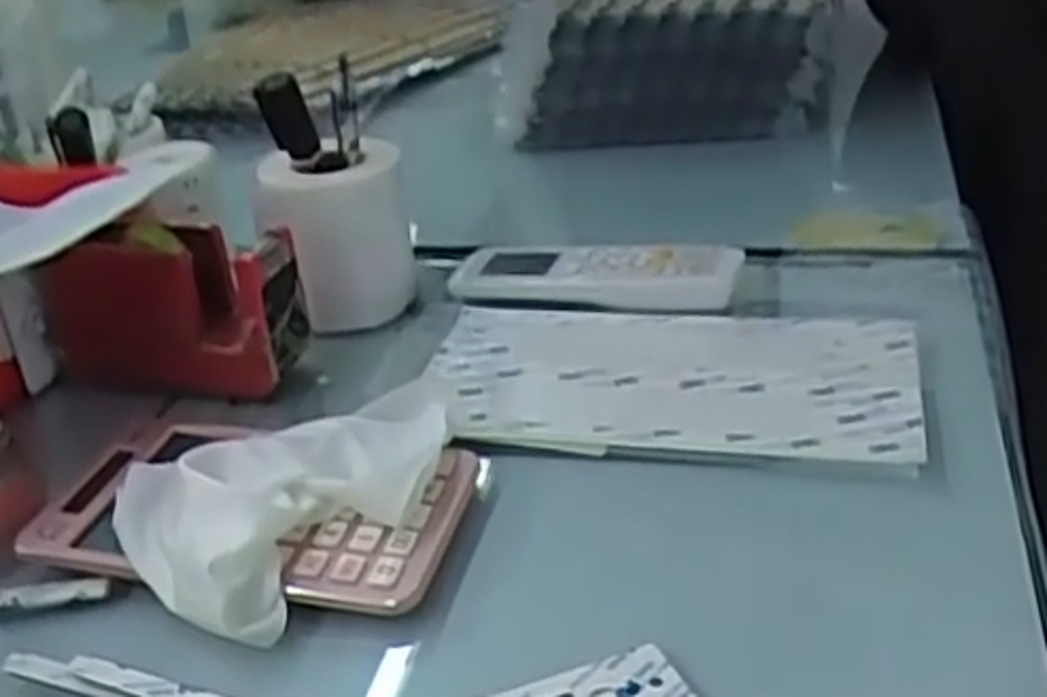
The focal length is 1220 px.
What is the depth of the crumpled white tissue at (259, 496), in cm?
51.7
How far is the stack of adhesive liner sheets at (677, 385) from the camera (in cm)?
59.7
